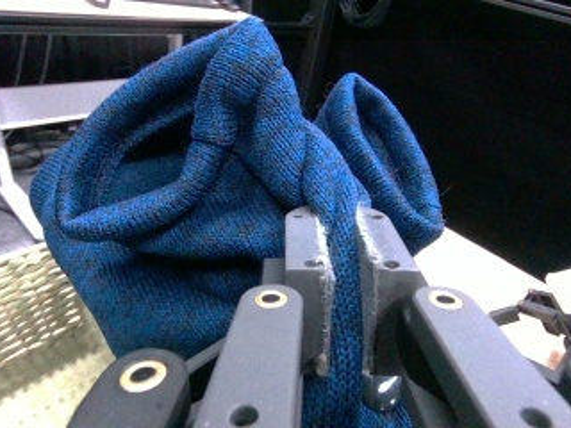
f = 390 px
Give the pixel coordinates of the blue knitted garment.
=> x=216, y=188
Depth of pixel x=288, y=148 from the viewer?
=> 11.3 centimetres
Work out how far pixel x=225, y=188 is from the camera's viewpoint.
=> 12.3 centimetres
